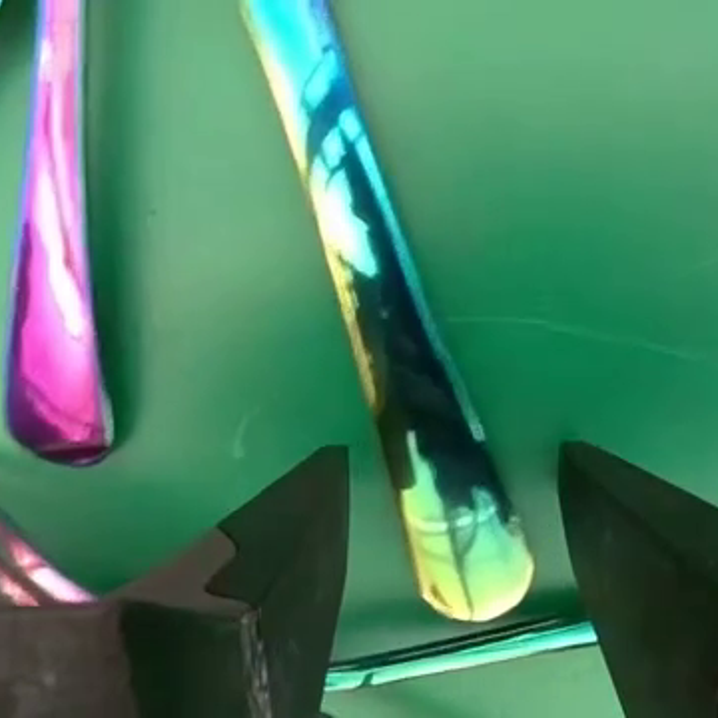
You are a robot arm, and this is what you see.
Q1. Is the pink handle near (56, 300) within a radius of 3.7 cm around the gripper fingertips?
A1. No

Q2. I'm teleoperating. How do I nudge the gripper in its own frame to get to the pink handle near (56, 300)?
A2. Left 6.6 cm / up 2.9 cm / forward 0.8 cm

